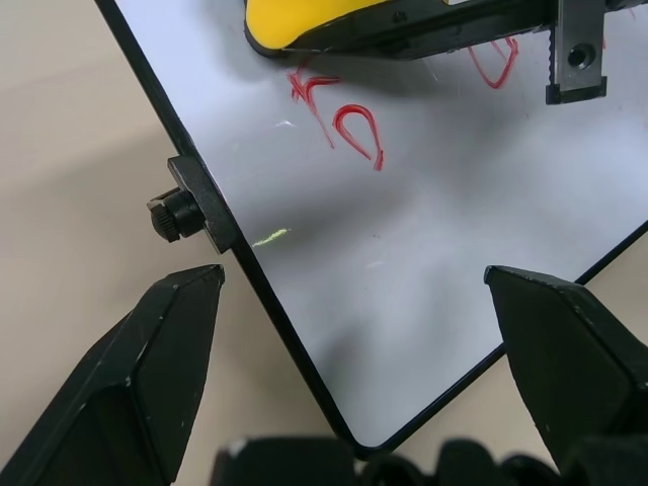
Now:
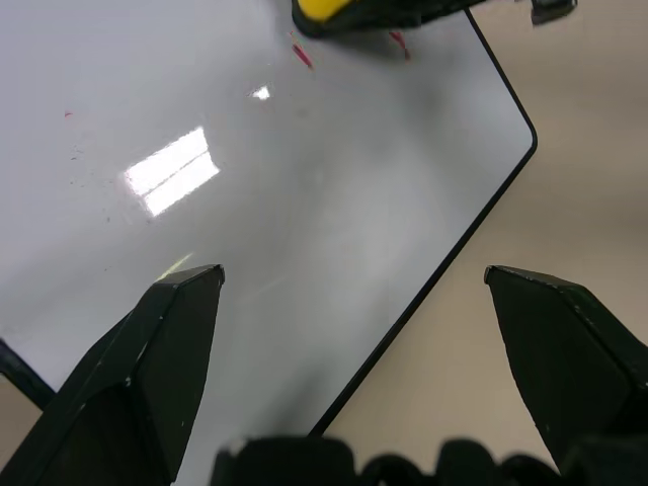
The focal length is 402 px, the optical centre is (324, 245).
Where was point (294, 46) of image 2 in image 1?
moved
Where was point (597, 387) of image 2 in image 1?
on the gripper
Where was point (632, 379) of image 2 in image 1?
on the gripper
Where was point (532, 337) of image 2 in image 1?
on the gripper
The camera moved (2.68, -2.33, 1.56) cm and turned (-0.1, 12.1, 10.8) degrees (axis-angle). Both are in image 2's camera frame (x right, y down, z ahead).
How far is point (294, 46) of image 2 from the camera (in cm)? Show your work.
In image 1: it moved, so can't triangulate
Estimated depth ~ 16.6 cm
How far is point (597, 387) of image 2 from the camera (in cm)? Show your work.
In image 1: it moves with the camera, so can't triangulate
Estimated depth ~ 6.5 cm
